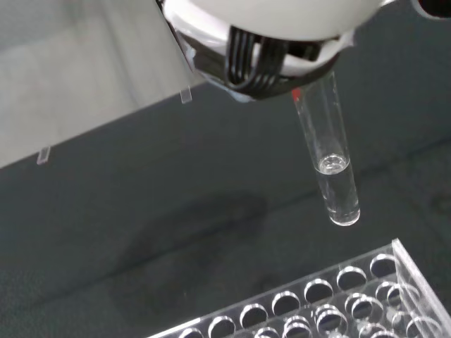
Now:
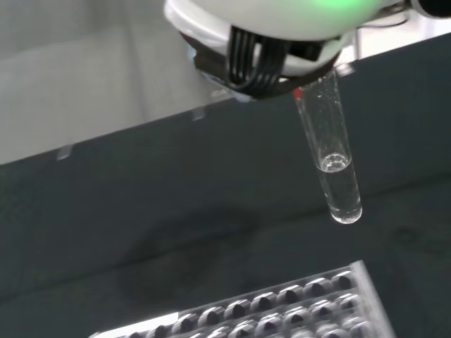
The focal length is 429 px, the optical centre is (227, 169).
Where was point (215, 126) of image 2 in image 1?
[207, 107]
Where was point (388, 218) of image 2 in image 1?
[419, 186]
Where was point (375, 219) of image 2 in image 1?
[404, 188]
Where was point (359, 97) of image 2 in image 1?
[365, 56]
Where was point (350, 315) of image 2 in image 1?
[397, 306]
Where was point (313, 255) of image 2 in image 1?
[336, 239]
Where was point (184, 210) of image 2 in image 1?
[181, 203]
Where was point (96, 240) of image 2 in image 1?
[85, 248]
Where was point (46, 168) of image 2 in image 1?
[26, 175]
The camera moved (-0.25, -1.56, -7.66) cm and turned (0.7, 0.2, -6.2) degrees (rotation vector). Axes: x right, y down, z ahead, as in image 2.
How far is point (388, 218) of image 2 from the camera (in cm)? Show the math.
Match in image 1: (419, 186)
Lens distortion: small
With the camera's turn undone = (419, 186) rotated by (-0.7, -0.2, 6.2) degrees = (414, 212)
Parallax in x = 414 - 388 = 26 px
Pixels from centre = 414 - 227 = 187 px
Depth = (focal length * move right - pixels from centre * move ahead) / parallax = (429 * (-0.25) - 187 * (-7.66)) / 26 = (-107.25 - (-1432.42)) / 26 = 1325.17 / 26 = 51.0 cm
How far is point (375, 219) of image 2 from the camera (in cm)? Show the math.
Match in image 1: (404, 188)
Lens distortion: small
With the camera's turn undone = (404, 188) rotated by (-0.7, -0.2, 6.2) degrees = (399, 212)
Parallax in x = 399 - 375 = 24 px
Pixels from centre = 399 - 227 = 172 px
Depth = (focal length * move right - pixels from centre * move ahead) / parallax = (429 * (-0.25) - 172 * (-7.66)) / 24 = (-107.25 - (-1317.52)) / 24 = 1210.27 / 24 = 50.4 cm
